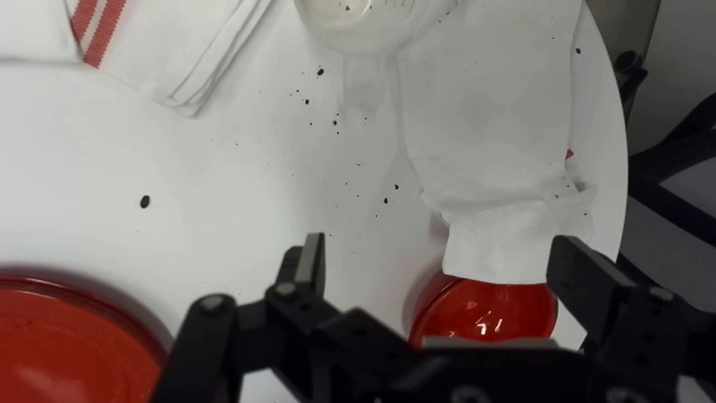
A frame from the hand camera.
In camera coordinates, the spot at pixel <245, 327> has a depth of 11 cm.
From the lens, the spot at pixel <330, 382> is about 10 cm away.
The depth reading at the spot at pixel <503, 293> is 45 cm.
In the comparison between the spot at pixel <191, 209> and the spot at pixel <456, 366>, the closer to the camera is the spot at pixel <456, 366>.
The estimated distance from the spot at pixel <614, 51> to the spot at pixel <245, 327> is 142 cm.
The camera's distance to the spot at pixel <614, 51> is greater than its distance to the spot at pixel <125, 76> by 91 cm.
